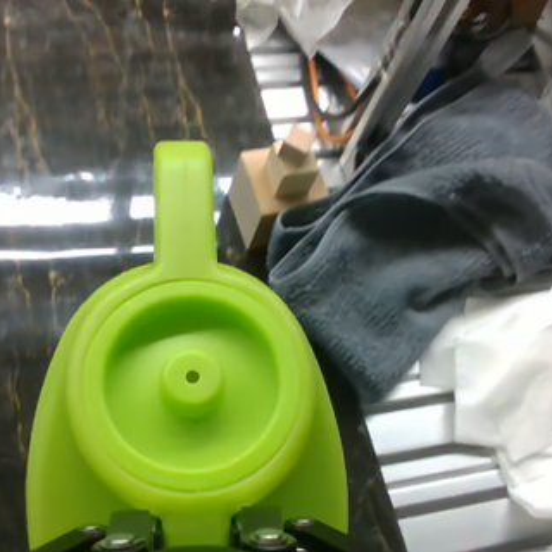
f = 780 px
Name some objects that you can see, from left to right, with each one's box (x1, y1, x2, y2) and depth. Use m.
- wooden block: [228, 147, 328, 248]; 0.610 m
- wooden block: [266, 141, 319, 197]; 0.586 m
- wooden block: [278, 124, 316, 166]; 0.568 m

